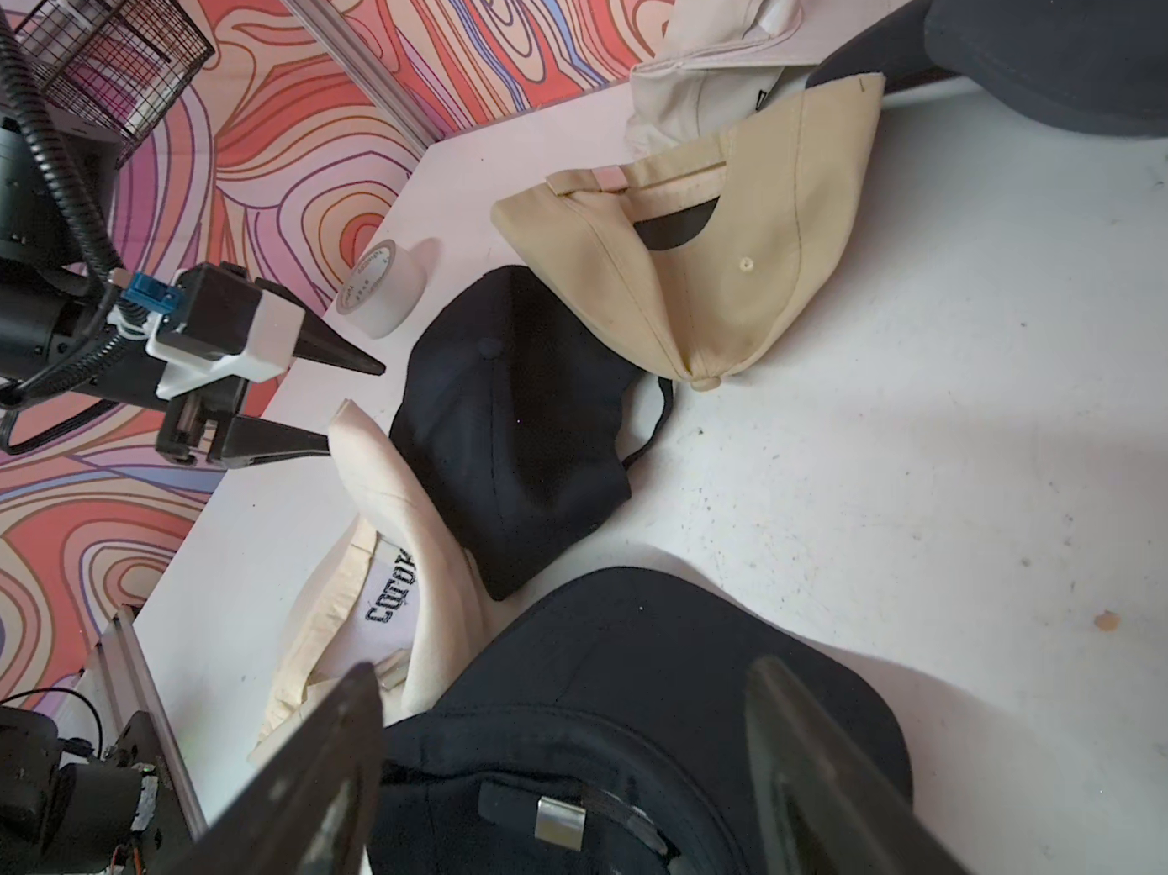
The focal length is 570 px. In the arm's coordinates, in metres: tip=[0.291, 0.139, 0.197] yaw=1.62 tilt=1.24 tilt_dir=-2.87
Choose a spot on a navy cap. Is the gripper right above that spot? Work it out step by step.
Navy cap: at (629, 697)
Going straight down, the gripper lands at: (836, 808)
Gap right in the image ≈ -0.065 m
Gap up in the image ≈ 0.035 m
Image right, in the arm's axes = (cos(yaw), sin(yaw)) = (cos(1.62), sin(1.62)) = (-0.049, 0.999)
Image up, in the arm's axes = (-sin(yaw), cos(yaw)) = (-0.999, -0.049)
Move = gap right * image right + gap up * image up = -0.065 * (-0.049, 0.999) + 0.035 * (-0.999, -0.049) = (-0.032, -0.067) m
Target = tip + move = (0.291, 0.139) + (-0.032, -0.067) = (0.259, 0.072) m
Length of the move = sqrt((-0.032)^2 + (-0.067)^2) = 0.074 m
Lined up (within 0.02 m)? 0.074 >= 0.02, so no
